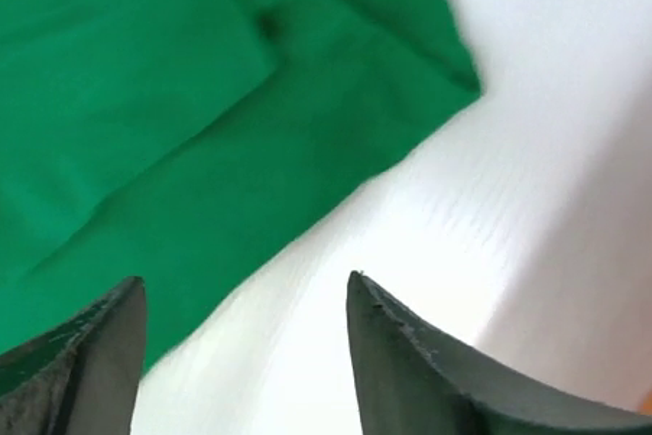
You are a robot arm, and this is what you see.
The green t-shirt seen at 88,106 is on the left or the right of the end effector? left
